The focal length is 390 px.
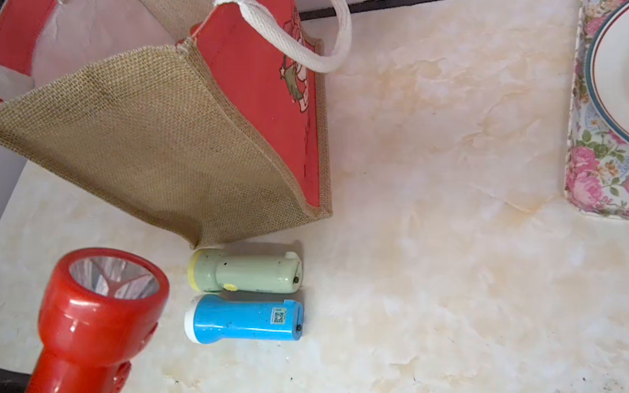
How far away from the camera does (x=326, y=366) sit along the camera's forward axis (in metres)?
0.38

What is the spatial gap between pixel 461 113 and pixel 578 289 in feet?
0.69

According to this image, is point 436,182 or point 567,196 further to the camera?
point 436,182

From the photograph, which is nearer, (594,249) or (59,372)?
(59,372)

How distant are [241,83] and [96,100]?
10.1 centimetres

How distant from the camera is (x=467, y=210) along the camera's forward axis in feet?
1.25

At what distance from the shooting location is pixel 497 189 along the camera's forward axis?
1.231ft

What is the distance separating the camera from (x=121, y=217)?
580 mm

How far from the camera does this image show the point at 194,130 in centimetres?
32.3

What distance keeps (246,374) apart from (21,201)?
1.688 ft

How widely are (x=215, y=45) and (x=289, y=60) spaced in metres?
0.12

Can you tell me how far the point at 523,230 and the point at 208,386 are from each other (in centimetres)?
35.8

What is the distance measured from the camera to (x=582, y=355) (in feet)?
0.96

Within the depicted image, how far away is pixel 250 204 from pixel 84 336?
27.3 cm

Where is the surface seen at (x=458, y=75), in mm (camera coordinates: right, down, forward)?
(171, -132, 446)

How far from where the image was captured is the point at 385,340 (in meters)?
0.36

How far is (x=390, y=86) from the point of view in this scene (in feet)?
1.57

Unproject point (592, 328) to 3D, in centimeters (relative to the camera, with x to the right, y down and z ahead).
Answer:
(23.5, 10.3, 29.6)

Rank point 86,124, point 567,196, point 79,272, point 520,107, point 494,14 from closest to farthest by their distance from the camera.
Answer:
point 79,272 < point 86,124 < point 567,196 < point 520,107 < point 494,14

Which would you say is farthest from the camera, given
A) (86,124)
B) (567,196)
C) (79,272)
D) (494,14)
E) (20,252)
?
(20,252)

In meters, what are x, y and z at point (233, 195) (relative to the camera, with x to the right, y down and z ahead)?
(-0.083, 0.000, 0.424)

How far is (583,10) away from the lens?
1.330 feet

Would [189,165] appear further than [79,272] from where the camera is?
Yes
